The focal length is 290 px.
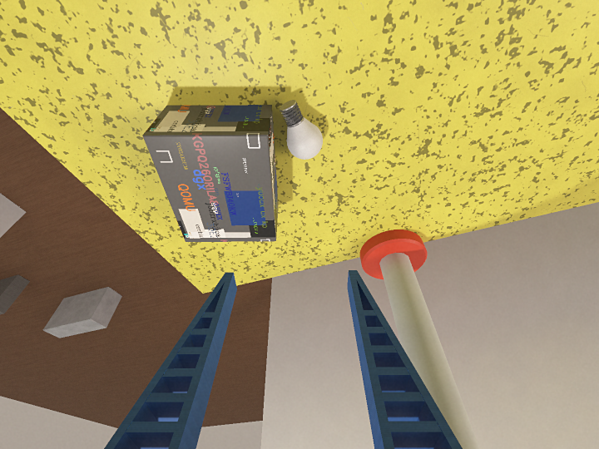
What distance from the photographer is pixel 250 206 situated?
273 mm

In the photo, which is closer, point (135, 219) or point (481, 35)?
point (481, 35)

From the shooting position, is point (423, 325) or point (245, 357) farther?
point (245, 357)

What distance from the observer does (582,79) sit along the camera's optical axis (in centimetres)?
25.5

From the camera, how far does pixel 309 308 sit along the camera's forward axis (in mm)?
725

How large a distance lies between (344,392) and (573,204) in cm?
48.6

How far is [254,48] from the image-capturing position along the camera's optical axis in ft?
0.77

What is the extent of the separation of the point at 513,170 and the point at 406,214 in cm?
12.3

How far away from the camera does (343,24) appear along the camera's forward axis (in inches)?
8.85

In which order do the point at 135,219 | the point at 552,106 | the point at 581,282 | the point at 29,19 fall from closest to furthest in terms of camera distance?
the point at 29,19, the point at 552,106, the point at 135,219, the point at 581,282

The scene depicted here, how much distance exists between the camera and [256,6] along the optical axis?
0.22 meters

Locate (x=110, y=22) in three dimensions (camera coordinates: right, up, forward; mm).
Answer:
(-147, 156, 222)

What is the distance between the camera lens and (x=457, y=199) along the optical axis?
1.148 ft

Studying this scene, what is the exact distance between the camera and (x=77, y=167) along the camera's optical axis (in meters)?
0.31

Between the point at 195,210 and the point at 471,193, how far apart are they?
1.031ft

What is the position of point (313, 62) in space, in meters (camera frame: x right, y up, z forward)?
(0.012, 0.137, 0.243)

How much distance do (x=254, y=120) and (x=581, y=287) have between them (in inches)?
27.17
